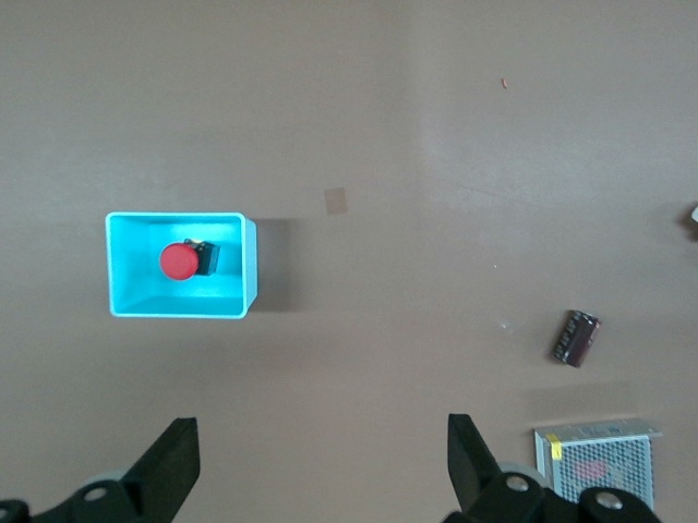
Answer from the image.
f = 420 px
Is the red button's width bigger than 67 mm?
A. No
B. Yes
A. No
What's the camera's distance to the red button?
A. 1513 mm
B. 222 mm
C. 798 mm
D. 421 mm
D. 421 mm
